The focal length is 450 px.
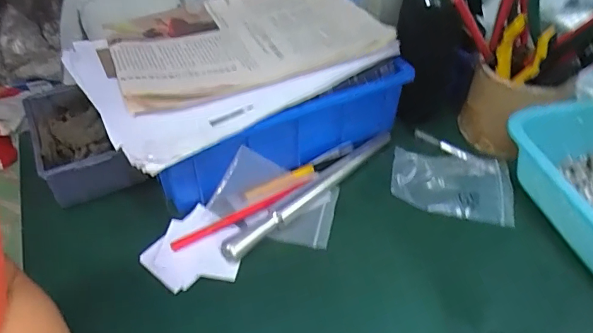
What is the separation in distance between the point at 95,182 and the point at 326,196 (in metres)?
0.23

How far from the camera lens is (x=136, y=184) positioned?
0.46 metres

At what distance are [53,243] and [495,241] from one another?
45.0cm

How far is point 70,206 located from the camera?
46.9 centimetres

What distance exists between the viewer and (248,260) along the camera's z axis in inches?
16.08

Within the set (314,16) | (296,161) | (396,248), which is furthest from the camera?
(314,16)

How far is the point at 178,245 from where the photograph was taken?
0.41m

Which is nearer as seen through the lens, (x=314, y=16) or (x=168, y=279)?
(x=168, y=279)

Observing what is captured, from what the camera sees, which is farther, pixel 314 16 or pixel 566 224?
pixel 314 16

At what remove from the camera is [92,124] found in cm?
45.5

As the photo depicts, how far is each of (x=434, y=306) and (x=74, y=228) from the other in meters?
0.36

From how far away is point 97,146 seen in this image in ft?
1.50

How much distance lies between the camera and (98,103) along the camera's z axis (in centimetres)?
50.9

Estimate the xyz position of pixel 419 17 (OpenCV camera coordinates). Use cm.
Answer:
(12.8, -15.4, 46.7)

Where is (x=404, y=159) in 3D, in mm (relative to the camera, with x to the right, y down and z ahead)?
(115, -8, 483)

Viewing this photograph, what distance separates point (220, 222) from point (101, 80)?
234 millimetres

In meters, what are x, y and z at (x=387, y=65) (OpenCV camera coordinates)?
(0.096, -0.107, 0.475)

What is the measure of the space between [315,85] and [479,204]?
20.1 centimetres

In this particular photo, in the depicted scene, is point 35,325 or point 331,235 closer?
point 35,325

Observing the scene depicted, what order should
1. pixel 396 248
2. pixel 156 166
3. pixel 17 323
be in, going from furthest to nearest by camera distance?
pixel 396 248 → pixel 156 166 → pixel 17 323

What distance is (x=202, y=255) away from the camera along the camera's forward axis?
406mm

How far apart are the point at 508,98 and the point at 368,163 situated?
16.4cm

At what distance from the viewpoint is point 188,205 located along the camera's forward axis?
1.455 feet
